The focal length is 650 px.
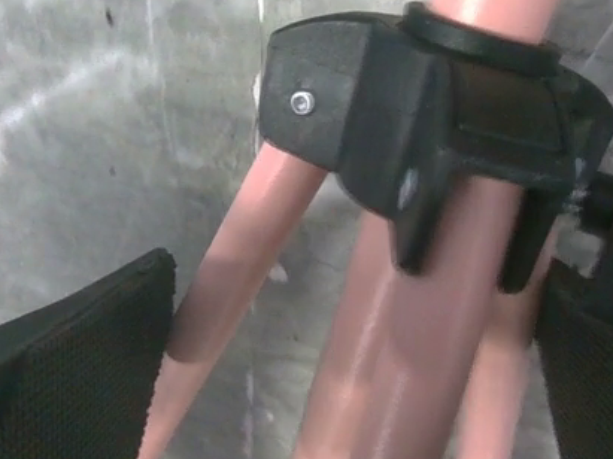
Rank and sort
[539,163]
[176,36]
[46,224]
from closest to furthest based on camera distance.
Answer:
[539,163] < [176,36] < [46,224]

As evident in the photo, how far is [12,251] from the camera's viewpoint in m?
0.267

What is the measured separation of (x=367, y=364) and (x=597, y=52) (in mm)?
79

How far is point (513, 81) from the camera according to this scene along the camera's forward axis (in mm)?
93

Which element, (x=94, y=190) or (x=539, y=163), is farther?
(x=94, y=190)

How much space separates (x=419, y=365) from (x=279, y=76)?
0.183 feet

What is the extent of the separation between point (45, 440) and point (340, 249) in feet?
0.330

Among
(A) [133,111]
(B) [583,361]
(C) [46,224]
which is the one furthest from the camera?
(C) [46,224]

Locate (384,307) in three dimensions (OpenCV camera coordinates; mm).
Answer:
(13, 12, 103)

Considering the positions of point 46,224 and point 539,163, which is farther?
point 46,224

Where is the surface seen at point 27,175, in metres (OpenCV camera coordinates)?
(-0.098, -0.020, 0.241)

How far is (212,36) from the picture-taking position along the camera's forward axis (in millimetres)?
173

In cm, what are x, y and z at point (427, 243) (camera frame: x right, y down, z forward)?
(1.8, 0.2, 9.4)

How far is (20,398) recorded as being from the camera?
0.091 metres

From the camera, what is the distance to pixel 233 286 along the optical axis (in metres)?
0.135

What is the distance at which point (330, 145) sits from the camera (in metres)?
0.114

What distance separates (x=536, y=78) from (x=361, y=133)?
0.029 metres

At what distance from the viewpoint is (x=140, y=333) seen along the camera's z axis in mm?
131

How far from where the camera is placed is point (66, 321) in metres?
0.104

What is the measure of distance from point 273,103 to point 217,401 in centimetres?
15.4

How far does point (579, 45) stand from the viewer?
0.416 ft

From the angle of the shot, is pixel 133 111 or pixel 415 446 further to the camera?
pixel 133 111

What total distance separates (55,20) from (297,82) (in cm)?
11.8
